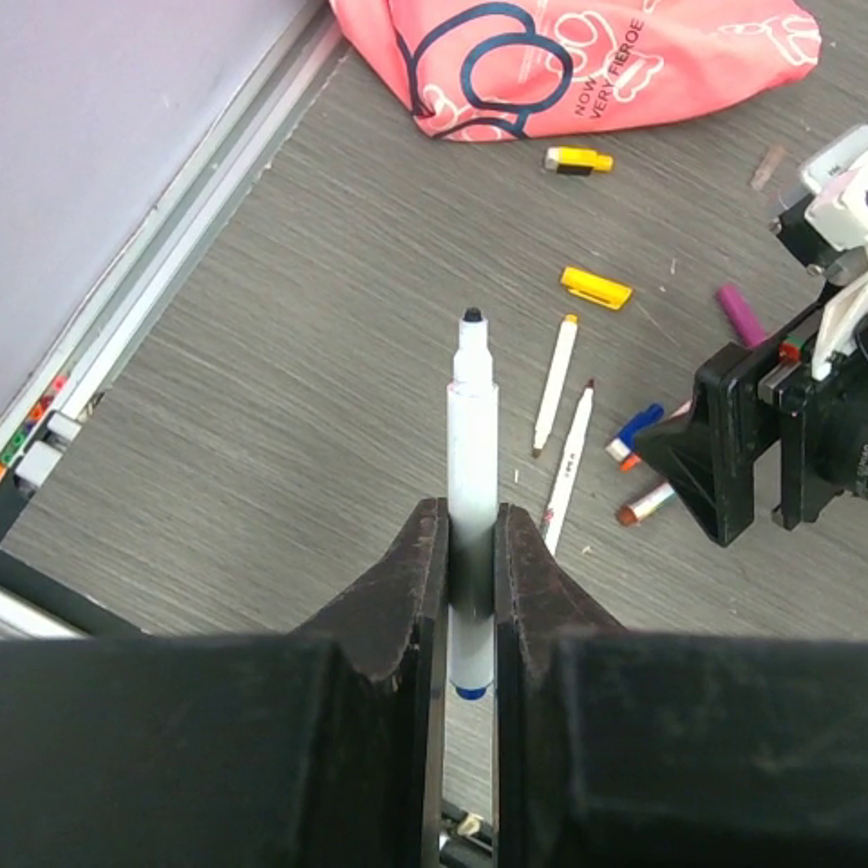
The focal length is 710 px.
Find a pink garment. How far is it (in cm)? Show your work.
Pixel: (525, 67)
Opposite edges: (375, 70), (811, 70)
Span in the image = 811 − 375 = 436 px
Real span ≈ 25.8 cm
Distance = focal length × real span ÷ span in the image = 710 × 25.8 ÷ 436 = 42.0 cm
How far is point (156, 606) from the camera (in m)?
0.369
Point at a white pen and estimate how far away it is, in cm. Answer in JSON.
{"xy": [566, 339], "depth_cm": 41.3}
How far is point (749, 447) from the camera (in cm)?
28.5
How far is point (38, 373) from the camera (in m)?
0.425
